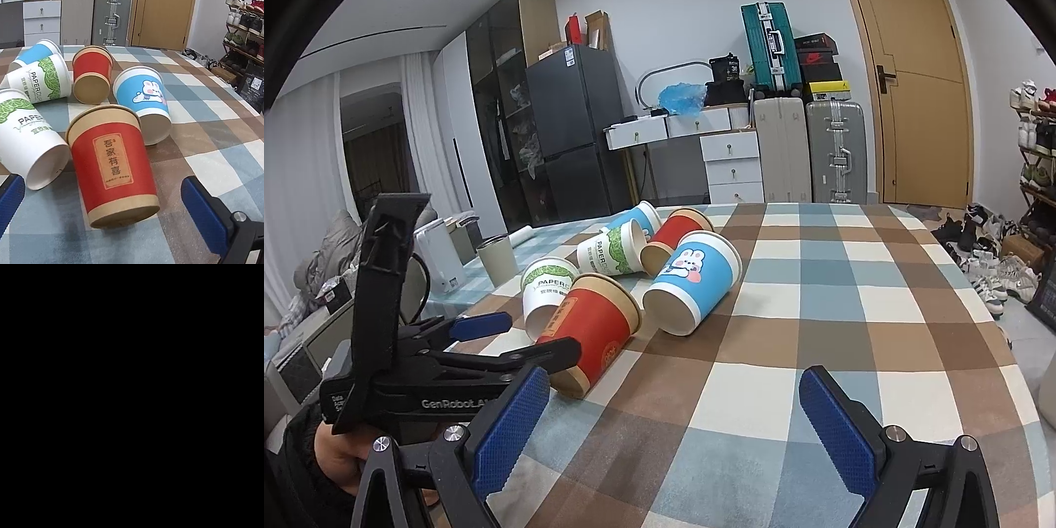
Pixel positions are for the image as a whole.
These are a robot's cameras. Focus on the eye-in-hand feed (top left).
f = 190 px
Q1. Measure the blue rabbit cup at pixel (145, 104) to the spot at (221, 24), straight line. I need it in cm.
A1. 285.4 centimeters

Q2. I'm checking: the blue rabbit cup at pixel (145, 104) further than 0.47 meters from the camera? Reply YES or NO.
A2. NO

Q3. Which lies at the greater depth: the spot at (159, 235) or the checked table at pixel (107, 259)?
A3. The spot at (159, 235)

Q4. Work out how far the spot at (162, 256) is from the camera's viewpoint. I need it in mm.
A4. 139 millimeters

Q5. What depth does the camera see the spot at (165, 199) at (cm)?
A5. 18.9 centimeters

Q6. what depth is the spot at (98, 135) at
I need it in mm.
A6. 143 millimeters

